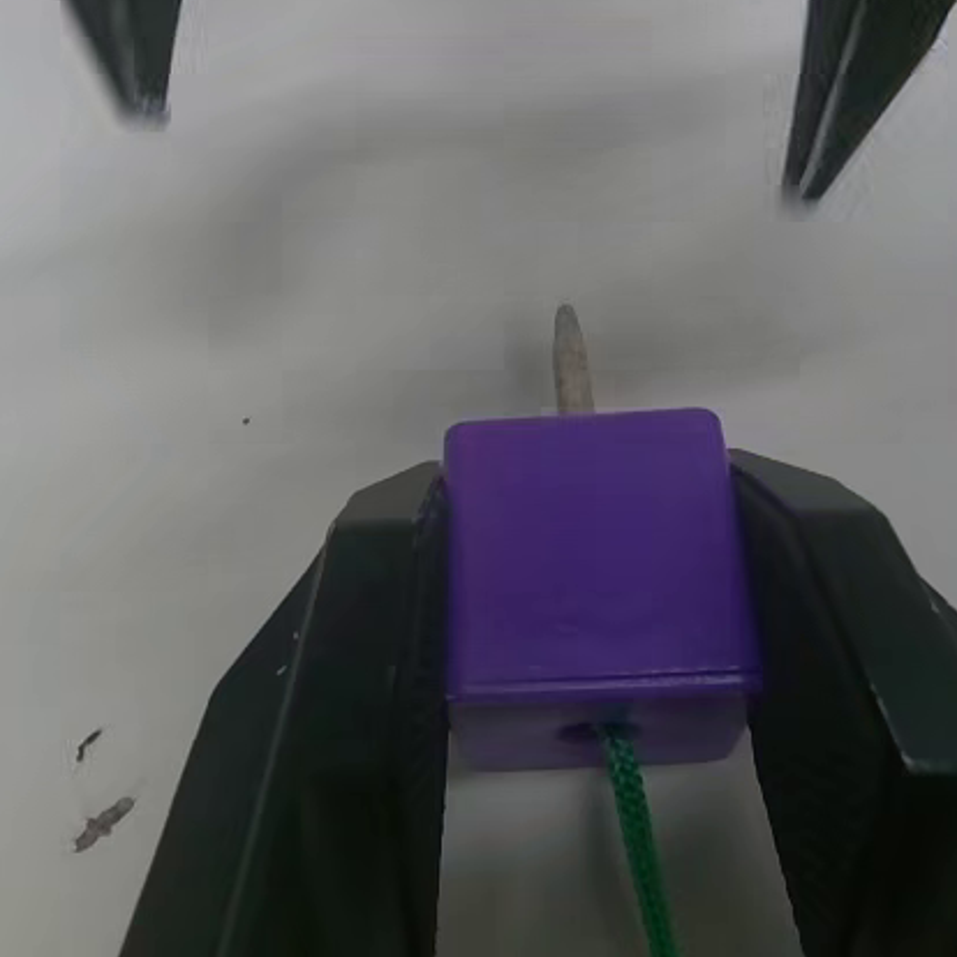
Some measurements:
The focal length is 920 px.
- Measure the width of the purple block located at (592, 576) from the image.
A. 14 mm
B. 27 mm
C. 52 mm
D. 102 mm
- B. 27 mm
